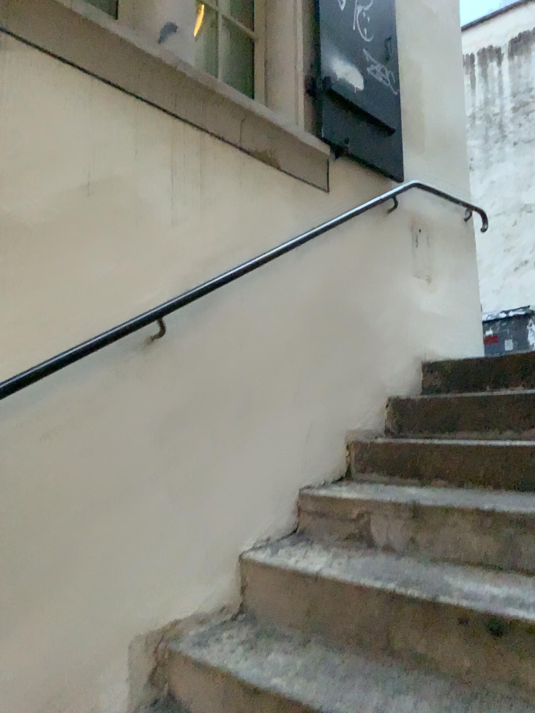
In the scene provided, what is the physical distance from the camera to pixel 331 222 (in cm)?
246

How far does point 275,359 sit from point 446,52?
243 centimetres

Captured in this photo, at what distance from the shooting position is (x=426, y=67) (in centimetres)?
327

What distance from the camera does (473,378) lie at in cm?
252

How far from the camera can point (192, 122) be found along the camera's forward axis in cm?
195

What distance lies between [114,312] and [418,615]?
3.65 ft

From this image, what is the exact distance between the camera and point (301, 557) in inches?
67.2

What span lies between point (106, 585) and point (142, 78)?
4.78 feet

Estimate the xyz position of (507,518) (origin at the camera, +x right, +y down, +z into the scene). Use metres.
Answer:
(0.65, 0.46, 1.59)

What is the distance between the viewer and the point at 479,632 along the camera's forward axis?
132 cm

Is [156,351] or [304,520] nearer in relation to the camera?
[156,351]

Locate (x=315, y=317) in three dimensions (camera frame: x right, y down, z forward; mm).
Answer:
(189, -122, 2305)

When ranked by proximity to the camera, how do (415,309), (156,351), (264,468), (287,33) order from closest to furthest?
(156,351), (264,468), (287,33), (415,309)

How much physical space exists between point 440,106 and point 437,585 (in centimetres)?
280

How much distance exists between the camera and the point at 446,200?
329cm

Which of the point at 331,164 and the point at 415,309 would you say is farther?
the point at 415,309

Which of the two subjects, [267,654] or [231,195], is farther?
[231,195]

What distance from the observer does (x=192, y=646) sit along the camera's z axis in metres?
1.61

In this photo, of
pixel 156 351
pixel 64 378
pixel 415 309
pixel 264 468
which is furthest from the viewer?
pixel 415 309

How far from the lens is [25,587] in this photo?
1.36 m

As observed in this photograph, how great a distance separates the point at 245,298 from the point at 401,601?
1074 millimetres

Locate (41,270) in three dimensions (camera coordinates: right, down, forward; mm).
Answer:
(-564, -198, 1484)

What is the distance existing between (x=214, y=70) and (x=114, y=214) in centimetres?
106
